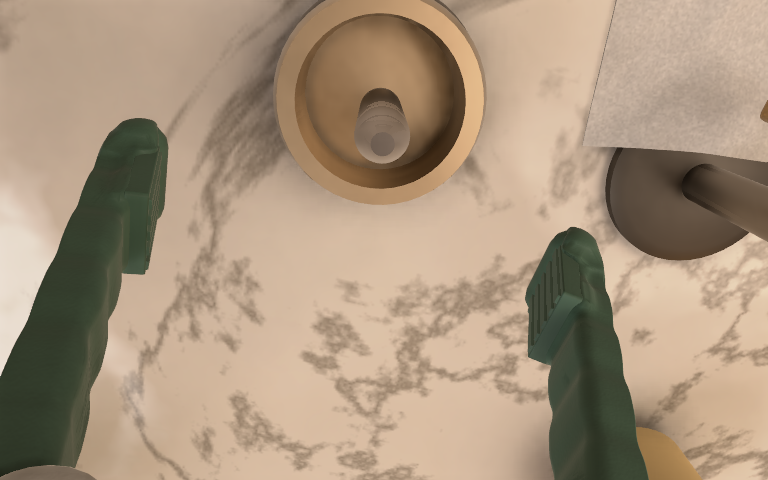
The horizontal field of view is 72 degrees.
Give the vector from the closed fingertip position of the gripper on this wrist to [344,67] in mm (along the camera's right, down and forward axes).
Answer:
(-15, -90, 122)

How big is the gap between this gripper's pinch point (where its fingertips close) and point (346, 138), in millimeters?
148

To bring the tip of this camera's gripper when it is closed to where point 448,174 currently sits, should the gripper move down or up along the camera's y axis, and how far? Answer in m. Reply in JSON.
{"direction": "up", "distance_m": 0.027}

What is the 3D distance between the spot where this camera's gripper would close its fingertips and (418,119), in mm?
150

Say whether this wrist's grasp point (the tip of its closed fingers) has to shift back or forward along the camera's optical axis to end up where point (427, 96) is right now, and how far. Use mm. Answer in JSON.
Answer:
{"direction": "forward", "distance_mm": 129}

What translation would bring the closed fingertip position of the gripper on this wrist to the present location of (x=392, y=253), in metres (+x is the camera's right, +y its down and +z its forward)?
(0.014, 0.017, 0.200)

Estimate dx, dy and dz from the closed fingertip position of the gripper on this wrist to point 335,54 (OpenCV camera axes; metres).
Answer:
(-0.020, -0.097, 0.120)

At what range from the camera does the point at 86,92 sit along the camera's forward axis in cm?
33.3

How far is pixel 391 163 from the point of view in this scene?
12.57 inches

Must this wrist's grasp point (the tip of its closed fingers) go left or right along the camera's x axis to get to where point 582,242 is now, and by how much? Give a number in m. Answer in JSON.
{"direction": "right", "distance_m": 0.070}

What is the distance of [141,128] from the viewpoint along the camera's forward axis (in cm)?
14.9

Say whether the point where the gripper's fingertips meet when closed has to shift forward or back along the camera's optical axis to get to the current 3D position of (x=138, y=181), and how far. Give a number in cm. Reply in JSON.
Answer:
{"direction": "back", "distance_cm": 4.3}

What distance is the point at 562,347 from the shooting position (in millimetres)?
144

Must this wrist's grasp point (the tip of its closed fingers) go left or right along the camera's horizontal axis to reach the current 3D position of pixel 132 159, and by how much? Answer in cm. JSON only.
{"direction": "left", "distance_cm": 6.1}

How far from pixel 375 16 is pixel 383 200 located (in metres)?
0.102

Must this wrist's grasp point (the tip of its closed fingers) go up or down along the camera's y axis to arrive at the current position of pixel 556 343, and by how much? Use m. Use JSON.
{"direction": "down", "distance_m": 0.037}

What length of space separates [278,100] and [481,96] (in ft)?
0.333

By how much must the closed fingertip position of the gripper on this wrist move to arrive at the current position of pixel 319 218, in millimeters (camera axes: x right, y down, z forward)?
(-37, -7, 190)

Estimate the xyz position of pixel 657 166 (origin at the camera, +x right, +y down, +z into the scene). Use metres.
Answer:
(0.178, -0.048, 0.344)

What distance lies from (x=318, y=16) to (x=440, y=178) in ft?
0.327
